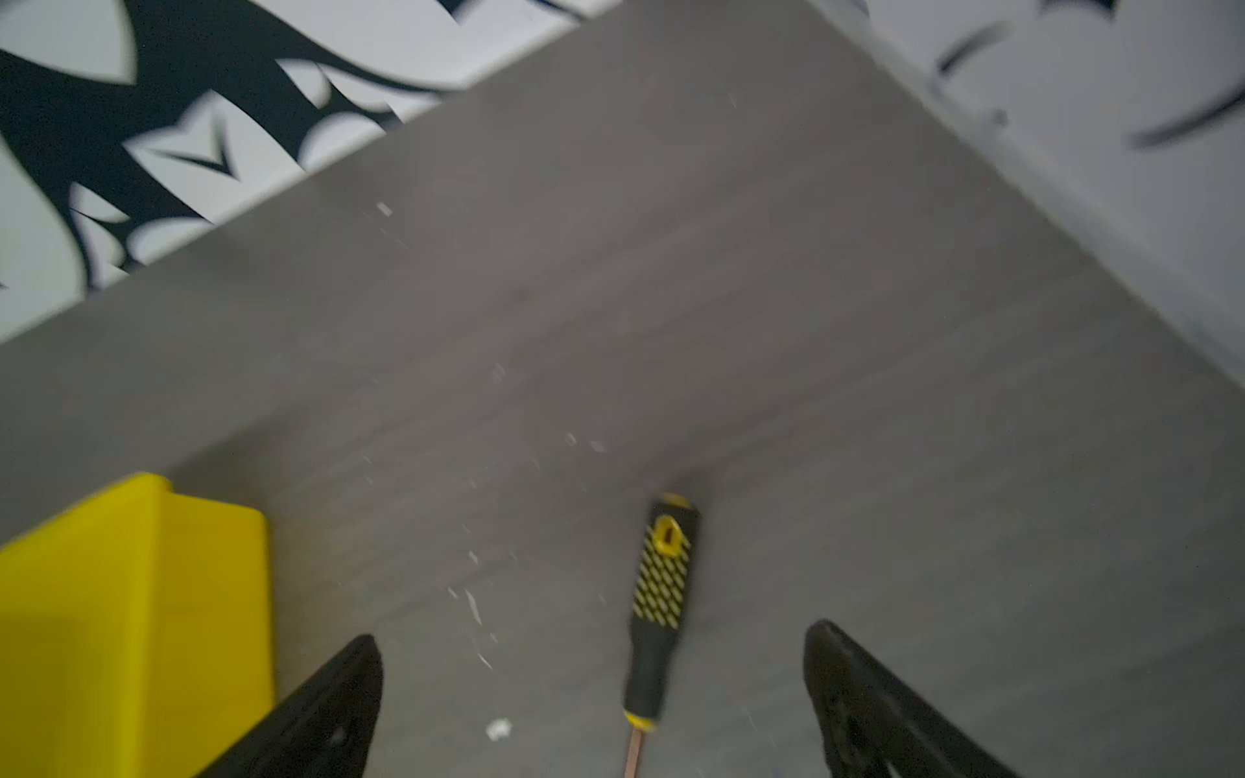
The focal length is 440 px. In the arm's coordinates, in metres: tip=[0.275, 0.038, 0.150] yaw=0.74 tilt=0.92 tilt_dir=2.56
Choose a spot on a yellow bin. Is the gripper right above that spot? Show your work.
Yellow bin: pixel (135, 607)
Where the gripper would land: (689, 607)
Gap right in the picture ≈ -0.254 m
Gap up in the picture ≈ 0.003 m
Picture right, in the arm's axes = (cos(yaw), sin(yaw)) = (cos(0.74), sin(0.74)) = (0.738, 0.674)
Picture up, in the arm's axes = (-sin(yaw), cos(yaw)) = (-0.674, 0.738)
Move = gap right · picture right + gap up · picture up = -0.254 · (0.738, 0.674) + 0.003 · (-0.674, 0.738) = (-0.189, -0.169) m
Goal = tip + move = (0.275, 0.038) + (-0.189, -0.169) = (0.086, -0.131) m
Length of the move = √((-0.189)² + (-0.169)²) = 0.254 m
Lined up (within 0.02 m)? 0.254 ≥ 0.02, so no
